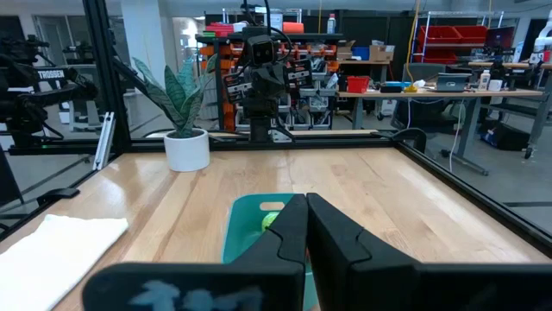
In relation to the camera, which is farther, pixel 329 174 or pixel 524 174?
pixel 524 174

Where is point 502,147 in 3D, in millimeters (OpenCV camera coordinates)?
(2623, -109, 3219)

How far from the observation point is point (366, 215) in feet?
1.45

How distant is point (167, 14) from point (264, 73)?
4.64 m

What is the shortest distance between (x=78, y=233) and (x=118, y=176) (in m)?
0.23

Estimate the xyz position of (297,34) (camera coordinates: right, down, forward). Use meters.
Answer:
(0.148, -0.909, 2.082)

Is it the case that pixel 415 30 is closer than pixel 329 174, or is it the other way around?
pixel 329 174

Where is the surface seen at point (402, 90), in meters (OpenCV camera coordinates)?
(1.086, -0.576, 2.415)

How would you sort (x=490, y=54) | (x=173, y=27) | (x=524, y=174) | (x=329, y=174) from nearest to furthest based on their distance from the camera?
(x=329, y=174), (x=524, y=174), (x=490, y=54), (x=173, y=27)

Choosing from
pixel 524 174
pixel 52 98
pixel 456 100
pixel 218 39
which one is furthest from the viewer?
pixel 456 100

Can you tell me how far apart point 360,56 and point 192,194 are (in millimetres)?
3552

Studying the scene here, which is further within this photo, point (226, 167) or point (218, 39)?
point (218, 39)

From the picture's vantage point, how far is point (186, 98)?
1.895 ft

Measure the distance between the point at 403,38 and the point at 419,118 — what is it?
60.95 inches

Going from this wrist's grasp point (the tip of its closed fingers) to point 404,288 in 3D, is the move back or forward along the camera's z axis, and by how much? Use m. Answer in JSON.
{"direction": "back", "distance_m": 0.072}

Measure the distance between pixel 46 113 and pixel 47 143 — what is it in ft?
0.27

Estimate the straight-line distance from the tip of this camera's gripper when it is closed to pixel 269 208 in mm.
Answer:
285

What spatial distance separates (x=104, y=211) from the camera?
18.06 inches

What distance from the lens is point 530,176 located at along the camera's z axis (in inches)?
98.59

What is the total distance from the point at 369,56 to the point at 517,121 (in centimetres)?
204.1

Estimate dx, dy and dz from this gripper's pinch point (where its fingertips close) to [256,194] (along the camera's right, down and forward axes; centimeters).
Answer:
(-3.8, 3.2, 26.1)

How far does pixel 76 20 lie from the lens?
4051 mm

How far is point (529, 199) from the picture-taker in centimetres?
212.8

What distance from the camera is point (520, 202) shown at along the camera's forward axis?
6.855 feet

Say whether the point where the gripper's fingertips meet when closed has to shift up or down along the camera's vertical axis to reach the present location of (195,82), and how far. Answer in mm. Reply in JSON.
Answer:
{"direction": "up", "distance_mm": 180}

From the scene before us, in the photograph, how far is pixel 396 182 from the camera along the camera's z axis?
1.808ft

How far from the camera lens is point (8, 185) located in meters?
2.04
